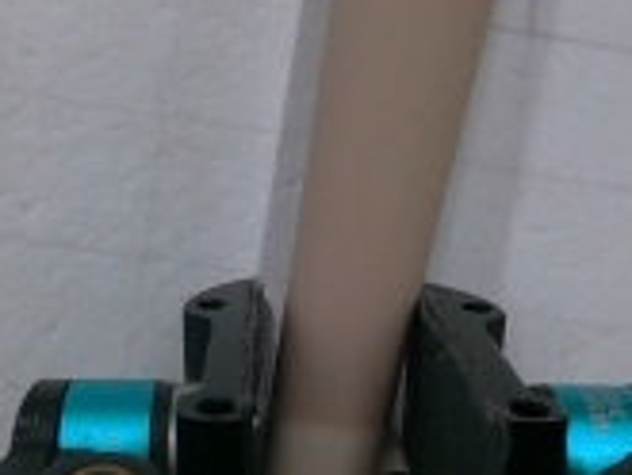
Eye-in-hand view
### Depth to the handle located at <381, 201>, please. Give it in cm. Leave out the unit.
8.7

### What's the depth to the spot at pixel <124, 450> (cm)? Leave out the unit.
7.0

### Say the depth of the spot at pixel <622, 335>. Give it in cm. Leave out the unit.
11.4

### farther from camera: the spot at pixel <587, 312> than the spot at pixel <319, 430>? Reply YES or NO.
YES

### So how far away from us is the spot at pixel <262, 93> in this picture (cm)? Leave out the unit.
11.5

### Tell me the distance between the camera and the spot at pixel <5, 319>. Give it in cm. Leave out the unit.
10.5

